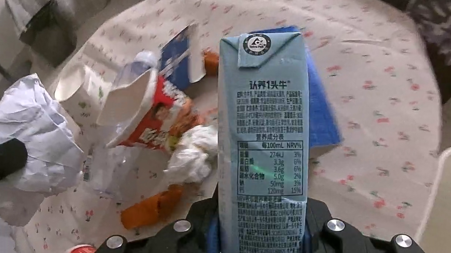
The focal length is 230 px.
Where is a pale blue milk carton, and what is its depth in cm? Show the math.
Location: (263, 142)
Edges: (219, 173), (308, 173)
Span in the image = 308 - 219 = 89 px
Real span ≈ 3.3 cm
Distance from the camera = focal length · real span / span in the image = 230 · 3.3 / 89 = 8.5 cm
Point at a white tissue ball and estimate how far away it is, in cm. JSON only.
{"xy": [193, 160], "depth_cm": 18.0}
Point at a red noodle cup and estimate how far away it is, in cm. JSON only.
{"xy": [149, 112], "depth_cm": 16.1}
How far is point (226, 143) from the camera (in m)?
0.08
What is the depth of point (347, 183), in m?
0.19
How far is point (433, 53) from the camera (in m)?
0.32
